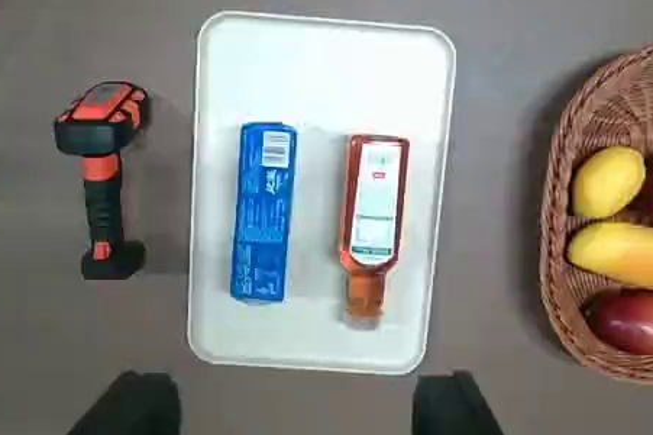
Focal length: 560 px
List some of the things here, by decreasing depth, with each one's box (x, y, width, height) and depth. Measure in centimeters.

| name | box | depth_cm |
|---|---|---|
| white tray | [188, 12, 267, 362] | 58.0 |
| yellow mango | [572, 146, 74, 73] | 55.2 |
| blue box | [230, 123, 67, 179] | 53.5 |
| amber bottle | [339, 135, 71, 184] | 53.3 |
| orange black power drill | [54, 81, 97, 199] | 49.7 |

